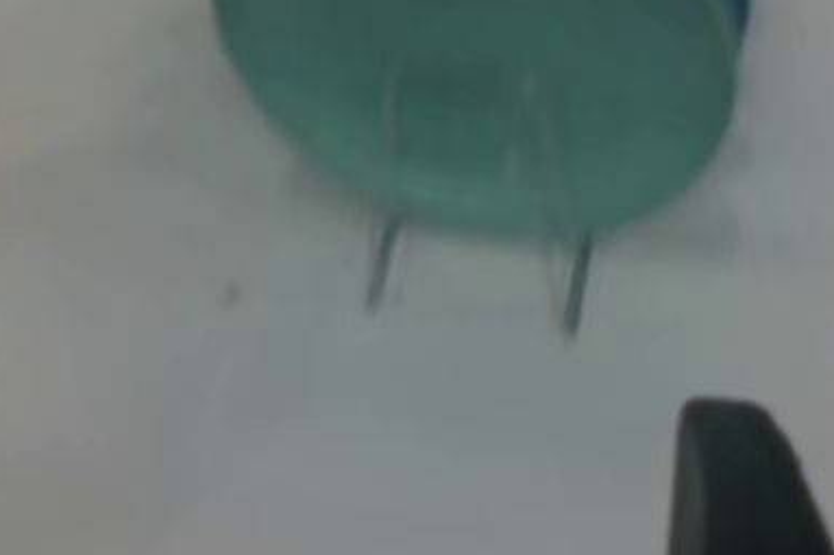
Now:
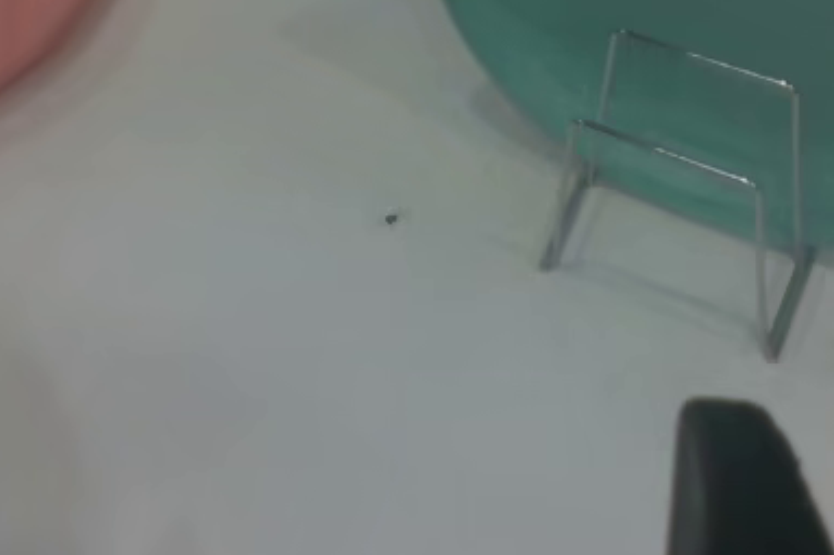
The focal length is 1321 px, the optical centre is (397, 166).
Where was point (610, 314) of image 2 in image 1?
[433, 327]
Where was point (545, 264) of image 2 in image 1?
[372, 300]
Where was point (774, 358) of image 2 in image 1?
[573, 336]
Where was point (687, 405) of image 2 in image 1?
[511, 386]
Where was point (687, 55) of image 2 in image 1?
[449, 90]
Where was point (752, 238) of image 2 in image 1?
[537, 242]
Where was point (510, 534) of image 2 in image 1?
[383, 525]
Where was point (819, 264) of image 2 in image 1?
[595, 253]
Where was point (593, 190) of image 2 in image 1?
[401, 230]
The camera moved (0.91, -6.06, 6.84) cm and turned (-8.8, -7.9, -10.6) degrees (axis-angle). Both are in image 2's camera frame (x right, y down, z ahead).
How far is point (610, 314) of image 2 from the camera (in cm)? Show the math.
In image 1: (433, 327)
Lens distortion: small
Without the rotation = (433, 327) rotated by (8.8, 7.9, 10.6) degrees = (604, 146)
Disparity in y = 146 − 314 = -168 px
Pixels from centre = 146 − 166 = -20 px
Depth = (focal length × move down − pixels from centre × move ahead) / disparity = (1321 × (-6.06) − (-20) × 6.84) / (-168) = (-8005.26 − (-136.8)) / (-168) = -7868.46 / (-168) = 46.8 cm
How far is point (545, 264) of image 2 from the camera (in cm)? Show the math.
In image 1: (372, 300)
Lens distortion: small
Without the rotation = (372, 300) rotated by (8.8, 7.9, 10.6) degrees = (548, 108)
Disparity in y = 108 − 264 = -156 px
Pixels from centre = 108 − 166 = -58 px
Depth = (focal length × move down − pixels from centre × move ahead) / disparity = (1321 × (-6.06) − (-58) × 6.84) / (-156) = (-8005.26 − (-396.72)) / (-156) = -7608.54 / (-156) = 48.8 cm
